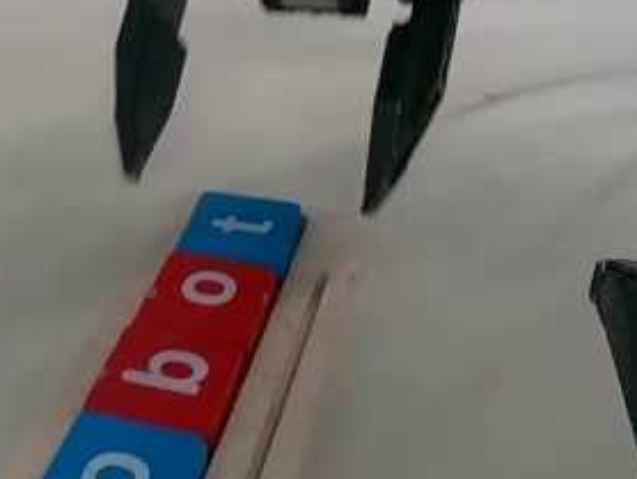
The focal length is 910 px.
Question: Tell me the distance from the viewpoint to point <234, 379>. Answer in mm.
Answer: Approximately 212mm.

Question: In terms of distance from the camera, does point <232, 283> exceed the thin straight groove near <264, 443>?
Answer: yes

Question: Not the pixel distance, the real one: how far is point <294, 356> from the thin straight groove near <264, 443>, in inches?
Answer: Looks like 1.3in.

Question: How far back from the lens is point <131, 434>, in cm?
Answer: About 19.5cm from the camera.

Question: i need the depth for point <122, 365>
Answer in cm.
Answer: That's 21.1cm.

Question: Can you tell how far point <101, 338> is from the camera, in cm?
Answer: Point <101, 338> sits about 23.6cm away.

